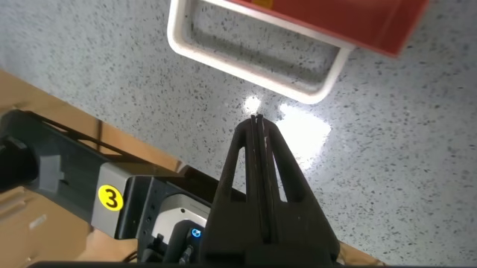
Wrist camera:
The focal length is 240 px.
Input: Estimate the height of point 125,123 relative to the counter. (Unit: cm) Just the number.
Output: 0.0
